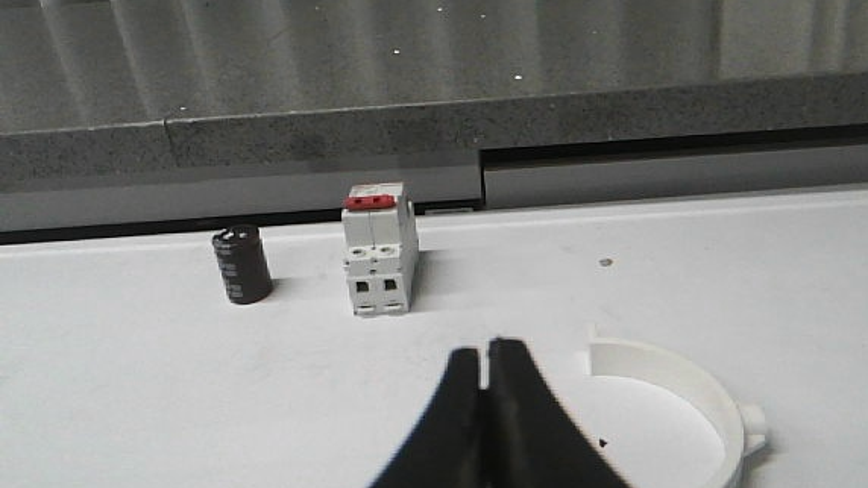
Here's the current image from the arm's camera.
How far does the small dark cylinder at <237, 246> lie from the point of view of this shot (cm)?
Approximately 48.2 cm.
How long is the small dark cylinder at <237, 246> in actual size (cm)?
Around 5.2 cm, longest side.
